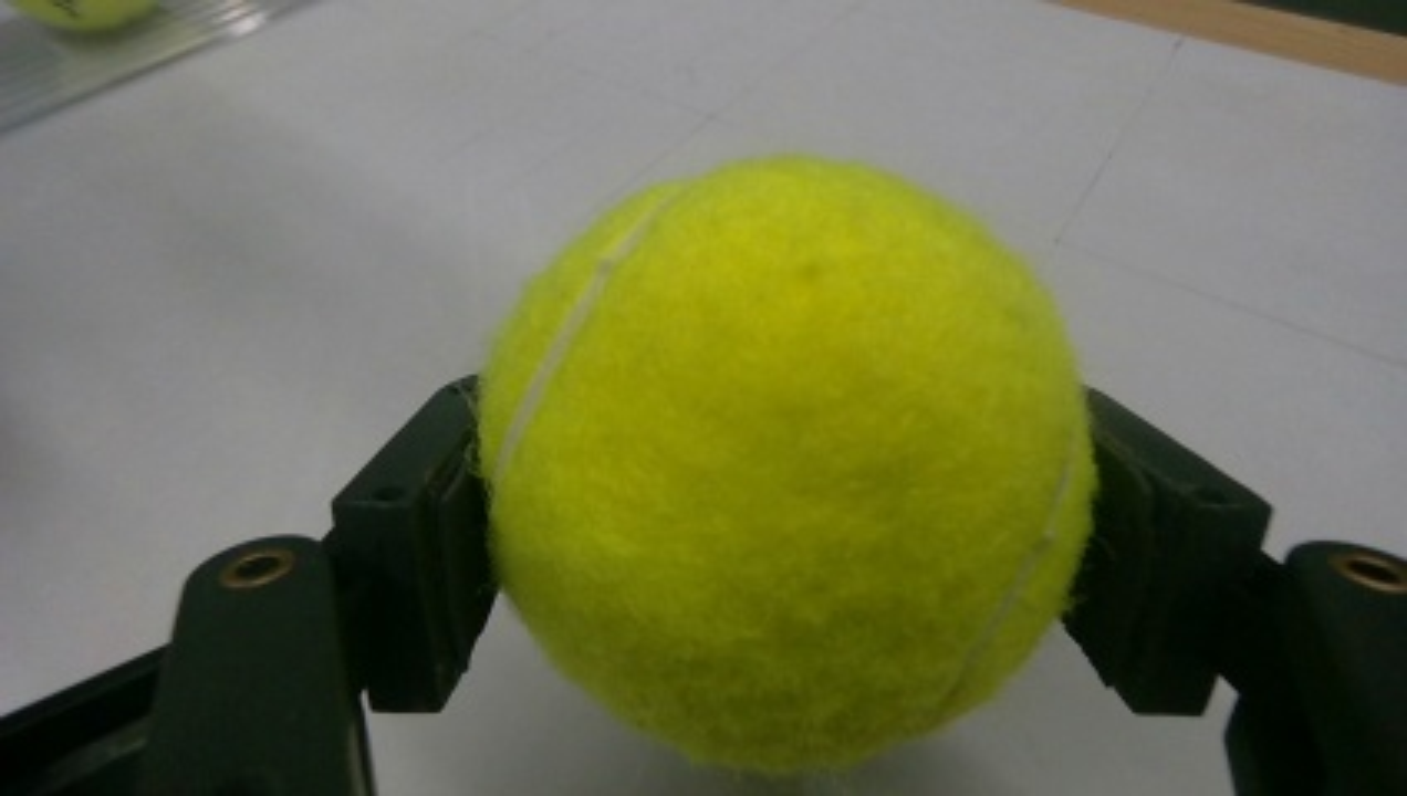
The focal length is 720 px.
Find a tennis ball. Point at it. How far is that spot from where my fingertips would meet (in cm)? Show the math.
Where the fingertips would meet: at (759, 439), depth ≈ 11.2 cm
Tennis ball: at (788, 462), depth ≈ 4.9 cm
Forward = object depth − fingertip depth = 4.9 − 11.2 = -6.3 cm
Right of the fingertips ≈ -0.3 cm
Down from the fingertips ≈ -0.2 cm
Distance = √(forward² + right² + down²) = √((-6.3)² + (-0.3)² + (-0.2)²) = 6.3 cm
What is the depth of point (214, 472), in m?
0.162
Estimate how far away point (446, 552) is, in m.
0.069
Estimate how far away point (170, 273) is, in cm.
20.5
